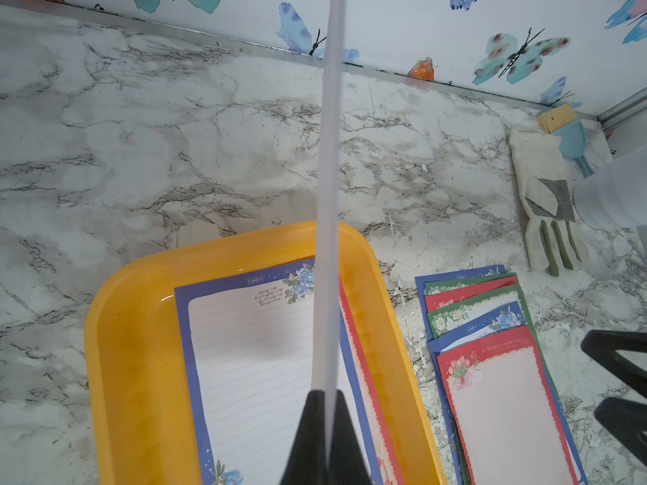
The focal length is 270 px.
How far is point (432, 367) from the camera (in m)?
0.35
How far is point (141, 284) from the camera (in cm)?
23.3
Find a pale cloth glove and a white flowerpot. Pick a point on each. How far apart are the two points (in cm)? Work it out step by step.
Pale cloth glove: pixel (557, 249), depth ~ 46.6 cm
White flowerpot: pixel (622, 197), depth ~ 44.8 cm
Offset in the image plane ~ 12.3 cm
Depth offset = 46.6 - 44.8 = 1.8 cm
Straight-line distance = sqrt(offset in the image plane**2 + depth offset**2) = sqrt(12.3**2 + 1.8**2) = 12.4 cm
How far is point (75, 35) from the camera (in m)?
0.31
